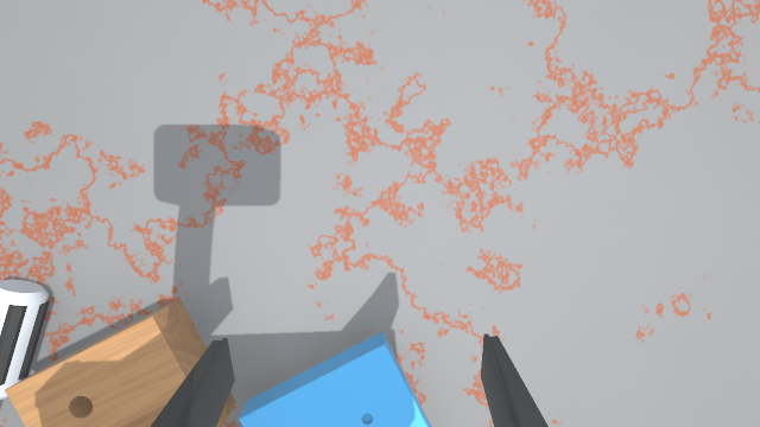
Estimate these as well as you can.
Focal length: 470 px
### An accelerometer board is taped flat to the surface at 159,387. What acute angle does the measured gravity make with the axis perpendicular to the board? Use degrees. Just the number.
0

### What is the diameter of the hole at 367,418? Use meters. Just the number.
0.005

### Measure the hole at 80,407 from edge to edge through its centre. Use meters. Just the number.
0.010

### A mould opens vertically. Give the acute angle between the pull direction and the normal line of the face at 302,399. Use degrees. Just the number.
0

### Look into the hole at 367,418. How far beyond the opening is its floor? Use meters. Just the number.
0.003

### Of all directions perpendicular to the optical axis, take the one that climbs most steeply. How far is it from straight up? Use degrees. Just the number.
86

